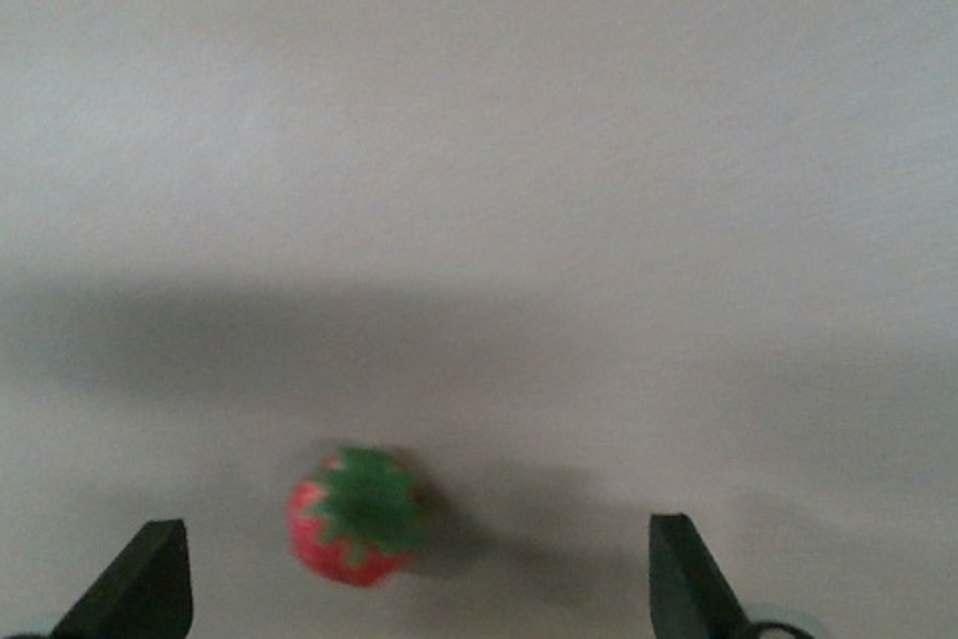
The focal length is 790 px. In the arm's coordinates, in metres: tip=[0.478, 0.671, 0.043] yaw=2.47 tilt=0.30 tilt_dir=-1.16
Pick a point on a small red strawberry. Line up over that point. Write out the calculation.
Small red strawberry: at (352, 512)
Spot straight below the gripper: (467, 479)
Offset right in the picture ≈ -0.024 m
Offset up in the picture ≈ -0.005 m
Picture right, in the arm's axes = (cos(yaw), sin(yaw)) = (cos(2.47), sin(2.47)) = (-0.783, 0.622)
Picture up, in the arm's axes = (-sin(yaw), cos(yaw)) = (-0.622, -0.783)
Move = offset right × picture right + offset up × picture up = -0.024 × (-0.783, 0.622) + (-0.005) × (-0.622, -0.783) = (0.022, -0.011) m
Target = tip + move = (0.478, 0.671) + (0.022, -0.011) = (0.500, 0.660) m
Distance to move = √(0.022² + (-0.011)²) = 0.025 m
Lined up to begin with (within 0.02 m)? 0.025 ≥ 0.02, so no
